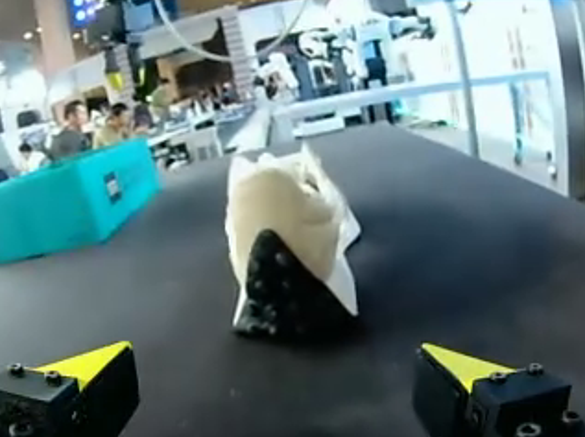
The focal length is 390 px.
Operator: Check whether the shoe at [290, 238] lies at a greater depth than point [65, 58]. Yes or no?
Robot: no
Operator: Measure how far the shoe at [290, 238] and point [458, 369] are from each other. Tell me briefly.
Robot: Measured in 3D, the distance from the shoe at [290, 238] to point [458, 369] is 17.2 centimetres.
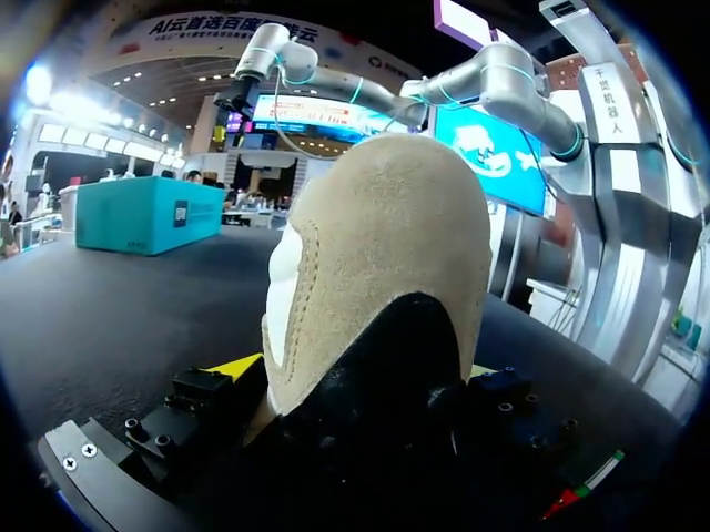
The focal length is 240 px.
Operator: Check whether the shoe at [387, 255] lies at a greater depth than point [343, 132]. Yes or no?
Robot: no
Operator: Measure how far the shoe at [387, 255] and point [343, 132] are from each other. Tell me briefly.
Robot: Measured in 3D, the distance from the shoe at [387, 255] to point [343, 132] is 709.5 centimetres.
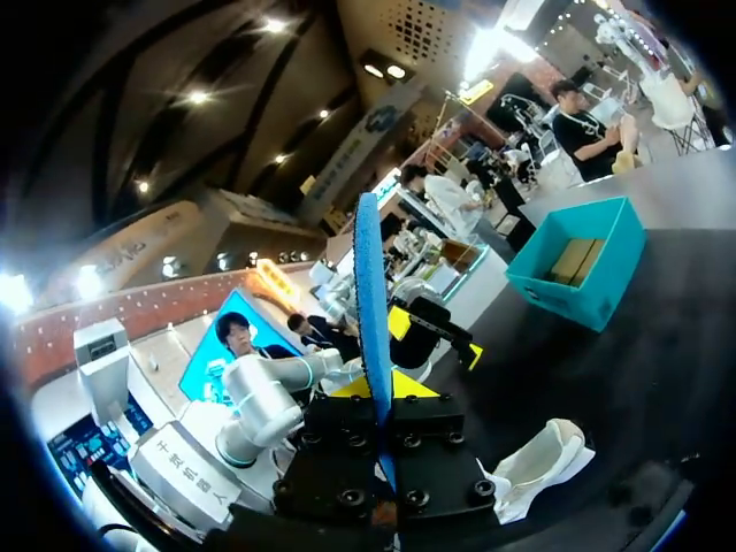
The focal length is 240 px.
Operator: Check whether the shoe at [539, 460] lies at a greater depth than point [469, 86]. Yes or no?
Robot: no
Operator: Measure how far point [534, 105] and the shoe at [539, 460] are from each other. Tell me briefly.
Robot: Measured in 3D, the distance from point [534, 105] to the shoe at [539, 460] is 654.9 centimetres.
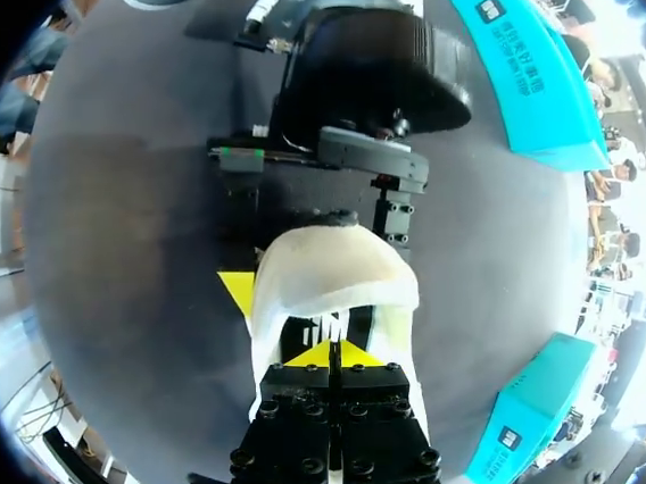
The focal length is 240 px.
Operator: Check whether point [225, 426] lies at a greater depth than the dark insole at [311, 330]. Yes or no?
Robot: yes
Operator: Measure how far the dark insole at [311, 330] and point [296, 324] are from each other. Tell me briefly.
Robot: Measured in 3D, the distance from the dark insole at [311, 330] to point [296, 324] is 1.0 centimetres.
